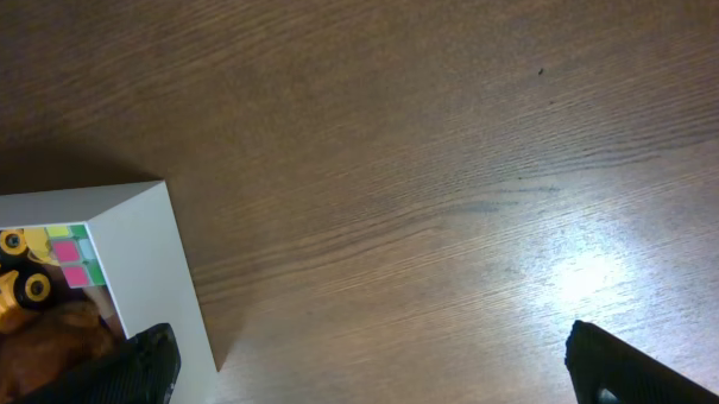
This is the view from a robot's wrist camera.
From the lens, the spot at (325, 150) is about 0.296 metres away.
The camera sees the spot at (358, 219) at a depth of 0.312 metres.
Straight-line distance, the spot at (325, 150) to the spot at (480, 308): 0.191 metres.
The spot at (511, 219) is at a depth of 0.309 metres.
